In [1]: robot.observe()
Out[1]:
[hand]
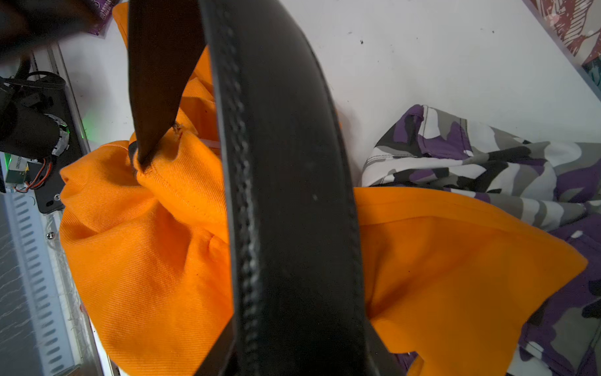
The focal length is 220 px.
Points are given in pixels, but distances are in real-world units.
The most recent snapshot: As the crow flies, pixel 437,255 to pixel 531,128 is 26.1 cm.
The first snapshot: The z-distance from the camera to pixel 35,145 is 30.2 cm.
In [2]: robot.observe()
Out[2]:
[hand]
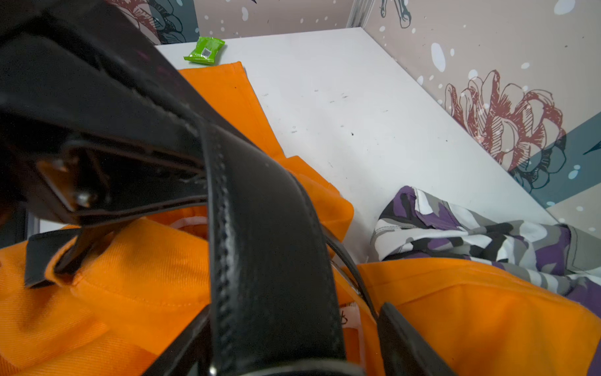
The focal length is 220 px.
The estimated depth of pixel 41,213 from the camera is 8.1 cm.
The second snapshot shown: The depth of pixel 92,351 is 15.3 cm.
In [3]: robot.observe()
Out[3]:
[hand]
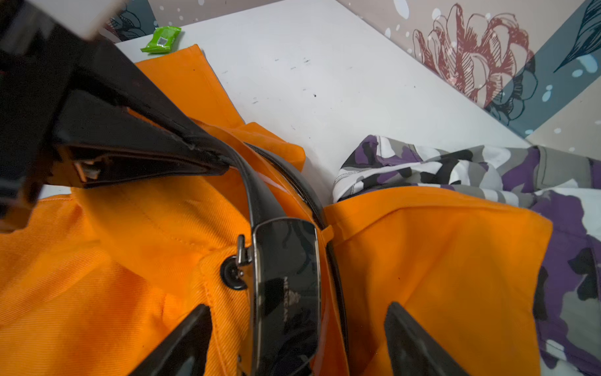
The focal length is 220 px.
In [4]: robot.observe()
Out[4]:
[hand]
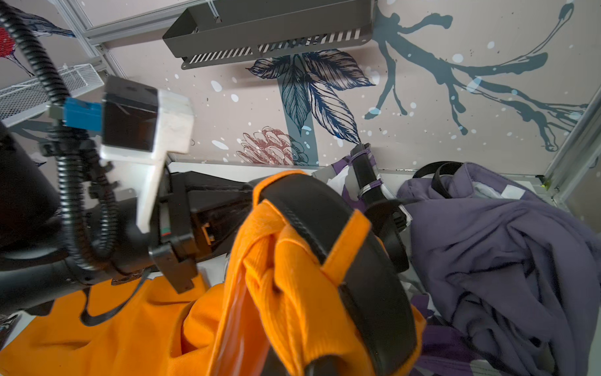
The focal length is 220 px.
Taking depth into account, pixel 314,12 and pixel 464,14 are 29.7 cm apart.
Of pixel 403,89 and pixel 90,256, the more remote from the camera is pixel 403,89.
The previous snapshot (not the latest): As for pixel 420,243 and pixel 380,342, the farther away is pixel 420,243.
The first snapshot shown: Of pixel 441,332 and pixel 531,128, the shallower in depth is pixel 441,332.
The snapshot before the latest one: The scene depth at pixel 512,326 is 17.5 cm.
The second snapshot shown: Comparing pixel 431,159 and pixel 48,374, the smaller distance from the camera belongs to pixel 48,374.
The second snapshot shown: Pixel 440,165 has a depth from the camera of 41.6 cm.
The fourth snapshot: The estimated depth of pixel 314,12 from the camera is 32.8 cm.
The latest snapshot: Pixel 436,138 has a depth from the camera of 56.2 cm.
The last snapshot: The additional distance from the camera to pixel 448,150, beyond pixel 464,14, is 16.4 cm.
